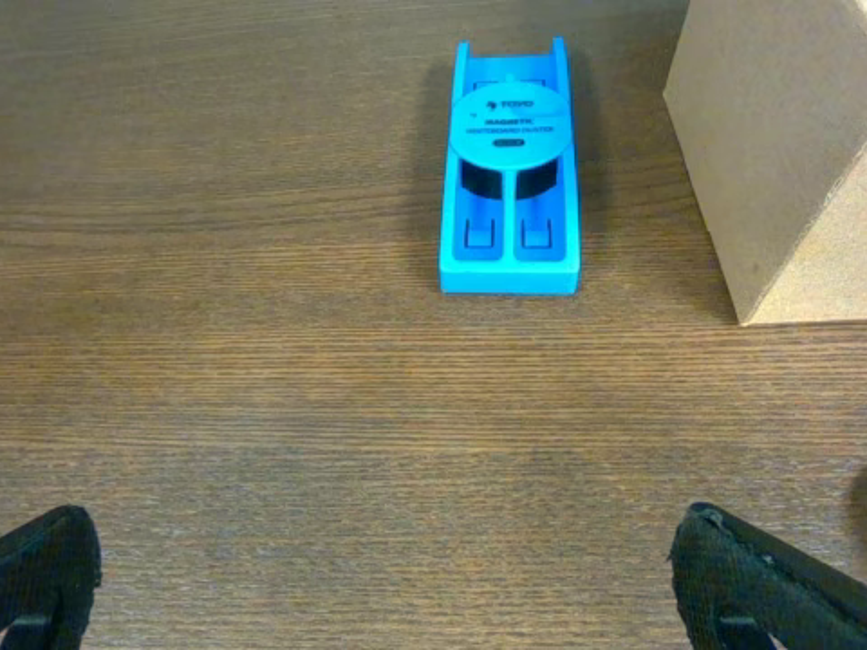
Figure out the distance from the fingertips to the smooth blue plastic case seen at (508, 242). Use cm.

15.0 cm

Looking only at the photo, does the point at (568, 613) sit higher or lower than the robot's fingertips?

lower

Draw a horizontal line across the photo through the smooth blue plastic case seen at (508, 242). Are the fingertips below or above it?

below

